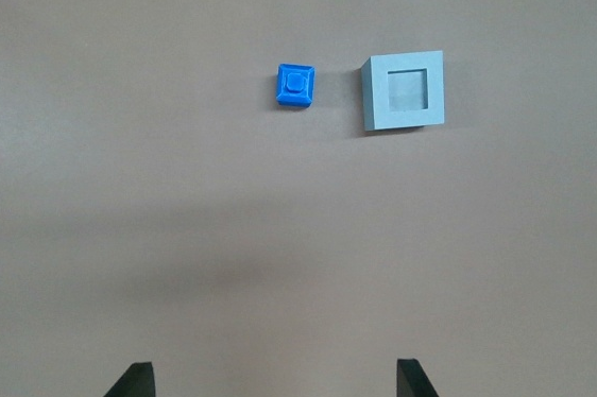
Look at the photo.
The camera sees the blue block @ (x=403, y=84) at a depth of 0.519 m.
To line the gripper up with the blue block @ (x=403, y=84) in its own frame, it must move 0.174 m up.
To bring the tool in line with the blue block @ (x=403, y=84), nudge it right.
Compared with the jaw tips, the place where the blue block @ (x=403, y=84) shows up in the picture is higher.
